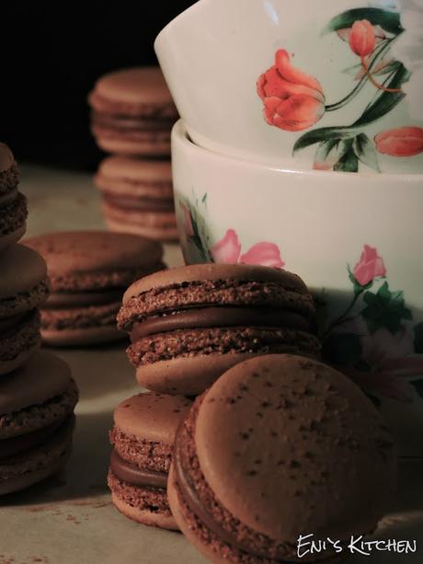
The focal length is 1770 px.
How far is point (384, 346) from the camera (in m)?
0.422
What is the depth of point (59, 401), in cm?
42.9
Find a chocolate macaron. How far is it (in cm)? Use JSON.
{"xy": [280, 462], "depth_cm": 36.9}
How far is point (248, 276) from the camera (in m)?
0.404
